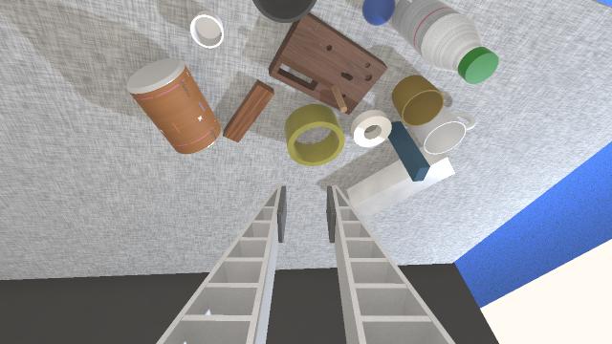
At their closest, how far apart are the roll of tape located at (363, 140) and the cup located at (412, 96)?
0.8 inches
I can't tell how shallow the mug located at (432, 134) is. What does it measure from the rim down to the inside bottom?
2.3 inches
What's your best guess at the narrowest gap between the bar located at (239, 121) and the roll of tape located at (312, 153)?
1.9 inches
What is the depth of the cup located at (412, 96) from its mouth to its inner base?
1.9 inches
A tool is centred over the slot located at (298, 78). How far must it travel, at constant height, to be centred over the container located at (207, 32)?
5.0 inches
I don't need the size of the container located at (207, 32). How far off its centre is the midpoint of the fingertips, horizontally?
3.0 inches
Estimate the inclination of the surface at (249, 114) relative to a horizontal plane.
0°
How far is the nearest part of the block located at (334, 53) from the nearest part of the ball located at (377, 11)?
1.2 inches
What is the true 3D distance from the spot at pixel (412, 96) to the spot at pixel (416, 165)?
4.2 inches
